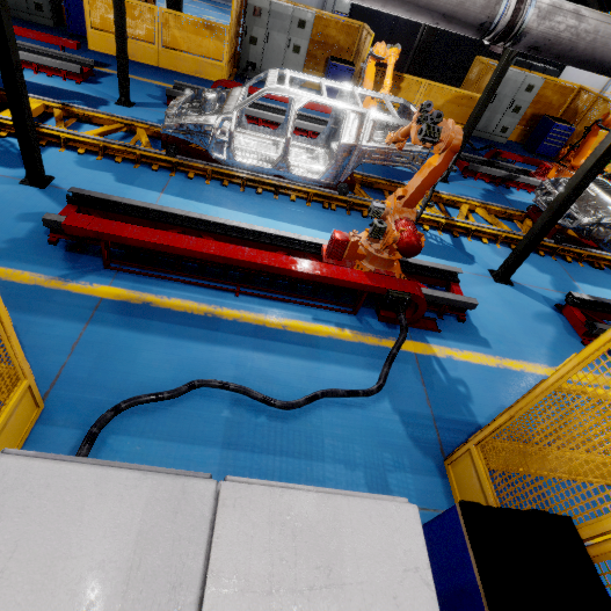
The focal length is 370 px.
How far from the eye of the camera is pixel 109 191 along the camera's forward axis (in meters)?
5.74

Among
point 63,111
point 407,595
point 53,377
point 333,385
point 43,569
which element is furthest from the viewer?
point 63,111

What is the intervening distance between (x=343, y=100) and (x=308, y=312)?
4.77 metres

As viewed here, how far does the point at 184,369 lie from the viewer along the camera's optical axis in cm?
395

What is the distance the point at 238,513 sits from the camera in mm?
1178

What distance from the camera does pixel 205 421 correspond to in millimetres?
3626

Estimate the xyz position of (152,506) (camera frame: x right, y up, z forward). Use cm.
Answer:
(-46, -60, 112)

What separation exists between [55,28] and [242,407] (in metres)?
14.1

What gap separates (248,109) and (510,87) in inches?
371

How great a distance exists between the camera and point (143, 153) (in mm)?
6415

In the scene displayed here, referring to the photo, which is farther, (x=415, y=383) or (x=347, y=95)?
(x=347, y=95)

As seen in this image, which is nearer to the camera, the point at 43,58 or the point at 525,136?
the point at 43,58

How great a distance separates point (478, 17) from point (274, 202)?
4010 mm

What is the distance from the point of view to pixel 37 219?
4.88m

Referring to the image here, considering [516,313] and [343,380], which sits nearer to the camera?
[343,380]

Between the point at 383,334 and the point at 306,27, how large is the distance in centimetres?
1091

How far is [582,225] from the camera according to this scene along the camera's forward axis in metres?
7.59

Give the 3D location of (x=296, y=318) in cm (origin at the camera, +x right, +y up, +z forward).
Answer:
(-13, -16, 491)

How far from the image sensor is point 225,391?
3.90m

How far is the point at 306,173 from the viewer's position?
6609 millimetres

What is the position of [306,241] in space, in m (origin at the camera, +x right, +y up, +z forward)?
(0.01, 0.99, 5.68)

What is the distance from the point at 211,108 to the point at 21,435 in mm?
6421

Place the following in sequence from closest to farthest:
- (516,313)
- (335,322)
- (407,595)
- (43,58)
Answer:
1. (407,595)
2. (335,322)
3. (516,313)
4. (43,58)
